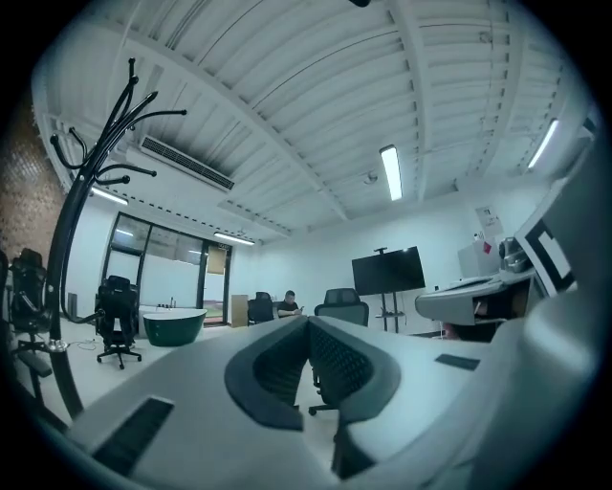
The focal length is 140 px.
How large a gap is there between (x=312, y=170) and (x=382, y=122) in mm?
1772

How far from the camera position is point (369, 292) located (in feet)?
11.742

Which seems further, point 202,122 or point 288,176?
point 288,176

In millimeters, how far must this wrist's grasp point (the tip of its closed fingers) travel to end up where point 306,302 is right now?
5539

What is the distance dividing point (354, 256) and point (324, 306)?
3.110m

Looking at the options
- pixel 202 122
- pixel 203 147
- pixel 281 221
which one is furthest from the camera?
pixel 281 221

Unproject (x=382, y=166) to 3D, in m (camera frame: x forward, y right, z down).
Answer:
(3.067, 1.865, -1.771)

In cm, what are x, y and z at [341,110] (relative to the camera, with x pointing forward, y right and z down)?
(190.6, 59.4, -213.5)

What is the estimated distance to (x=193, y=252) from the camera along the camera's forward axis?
5.247 metres

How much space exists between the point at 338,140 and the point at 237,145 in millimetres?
1968

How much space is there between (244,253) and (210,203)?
13.157ft

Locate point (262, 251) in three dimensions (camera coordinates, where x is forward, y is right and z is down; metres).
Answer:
(7.177, -2.210, 0.621)

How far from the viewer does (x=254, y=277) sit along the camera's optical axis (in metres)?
6.907

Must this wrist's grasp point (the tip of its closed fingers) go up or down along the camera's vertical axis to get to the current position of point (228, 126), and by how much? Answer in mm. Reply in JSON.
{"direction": "up", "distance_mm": 2024}

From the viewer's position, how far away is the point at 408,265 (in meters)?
3.191

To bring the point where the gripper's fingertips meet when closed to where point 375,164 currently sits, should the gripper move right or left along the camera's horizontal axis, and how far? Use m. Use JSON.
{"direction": "right", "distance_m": 1.631}

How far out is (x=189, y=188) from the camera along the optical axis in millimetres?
2668

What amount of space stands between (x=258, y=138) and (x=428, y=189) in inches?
186.25

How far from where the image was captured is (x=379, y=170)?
3.223m

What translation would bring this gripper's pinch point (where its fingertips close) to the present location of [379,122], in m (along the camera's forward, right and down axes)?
(1.955, 1.327, -2.176)

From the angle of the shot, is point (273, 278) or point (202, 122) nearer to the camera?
point (202, 122)

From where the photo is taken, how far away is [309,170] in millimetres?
3015

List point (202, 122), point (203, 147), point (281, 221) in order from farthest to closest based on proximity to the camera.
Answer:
point (281, 221) → point (203, 147) → point (202, 122)

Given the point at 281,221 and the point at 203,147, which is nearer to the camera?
the point at 203,147

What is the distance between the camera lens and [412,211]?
4037mm

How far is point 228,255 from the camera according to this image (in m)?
6.587

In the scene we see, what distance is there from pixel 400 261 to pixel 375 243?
1.214 meters
